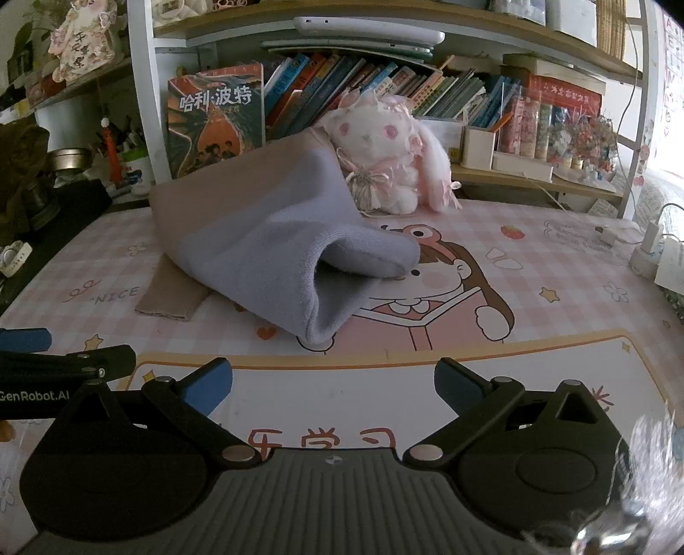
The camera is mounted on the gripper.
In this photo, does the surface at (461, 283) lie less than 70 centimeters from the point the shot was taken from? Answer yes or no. Yes
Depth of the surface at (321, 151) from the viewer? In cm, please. Roughly 37.2 centimeters from the viewpoint.
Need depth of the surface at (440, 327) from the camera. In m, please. Somewhere near 0.270 meters.
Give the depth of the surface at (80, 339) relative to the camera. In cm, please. Depth: 26.6 centimeters.
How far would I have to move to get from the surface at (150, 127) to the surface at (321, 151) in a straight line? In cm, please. Looks like 32.7 centimeters.
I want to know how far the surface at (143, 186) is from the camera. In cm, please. Depth: 57.4 centimeters.
